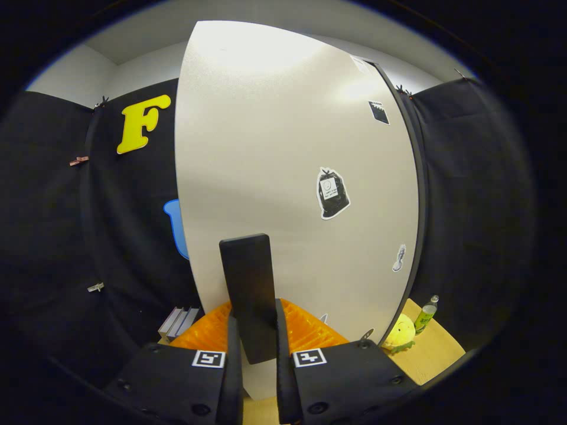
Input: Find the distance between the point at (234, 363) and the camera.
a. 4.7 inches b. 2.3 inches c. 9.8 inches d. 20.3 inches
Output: b
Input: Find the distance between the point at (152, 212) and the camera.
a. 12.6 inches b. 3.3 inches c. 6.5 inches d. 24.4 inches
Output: d
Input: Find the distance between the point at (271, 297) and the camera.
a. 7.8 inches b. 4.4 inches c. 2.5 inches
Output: b
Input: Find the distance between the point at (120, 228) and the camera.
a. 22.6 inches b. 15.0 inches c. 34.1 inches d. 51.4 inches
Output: a
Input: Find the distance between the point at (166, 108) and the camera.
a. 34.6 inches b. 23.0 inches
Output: b
